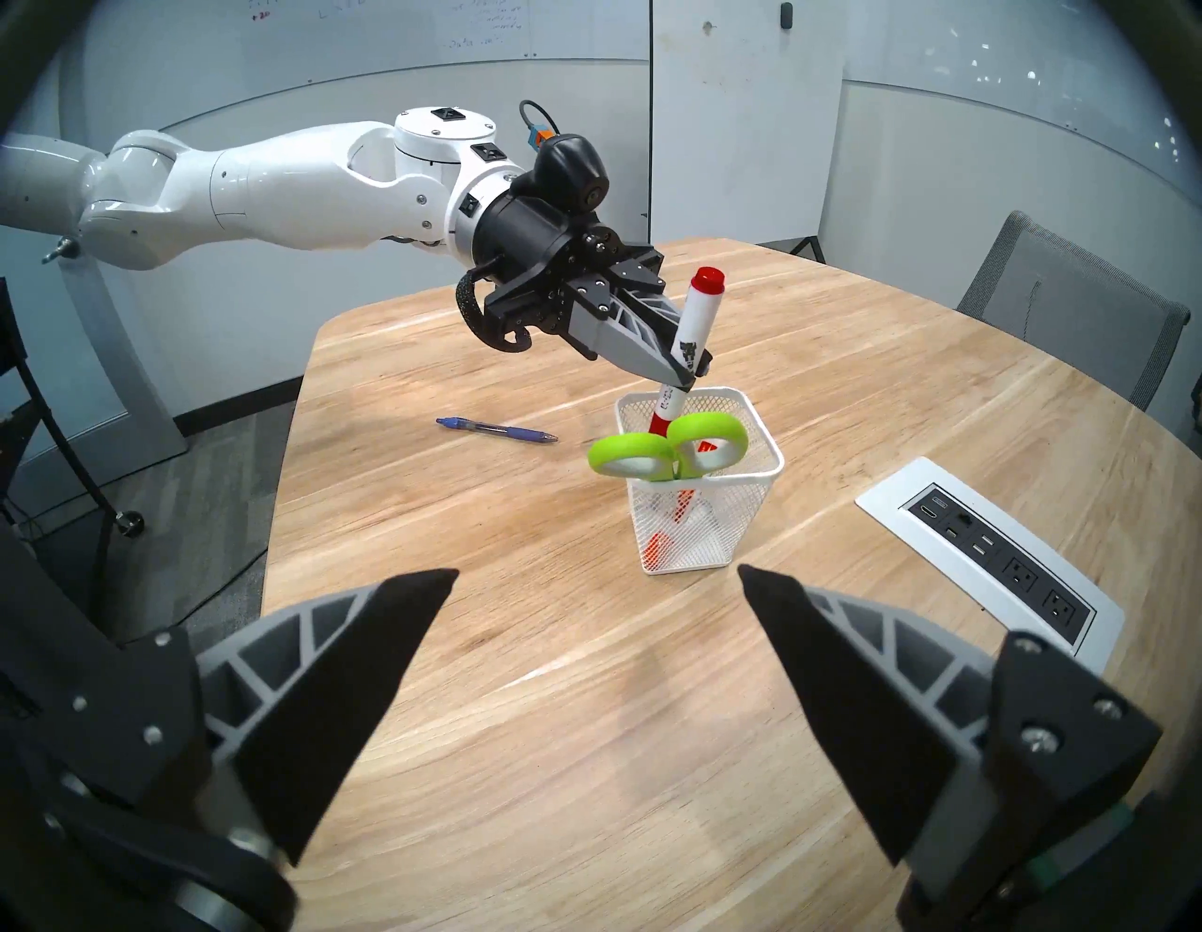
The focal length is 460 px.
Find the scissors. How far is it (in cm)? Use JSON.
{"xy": [667, 447], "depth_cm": 21.7}
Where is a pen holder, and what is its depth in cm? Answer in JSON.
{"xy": [728, 519], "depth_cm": 29.6}
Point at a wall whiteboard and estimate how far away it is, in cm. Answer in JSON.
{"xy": [480, 34], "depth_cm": 149.0}
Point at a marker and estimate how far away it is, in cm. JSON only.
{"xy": [696, 325], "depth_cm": 23.9}
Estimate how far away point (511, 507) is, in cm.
40.1
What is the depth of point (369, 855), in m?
0.20
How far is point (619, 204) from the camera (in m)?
2.17
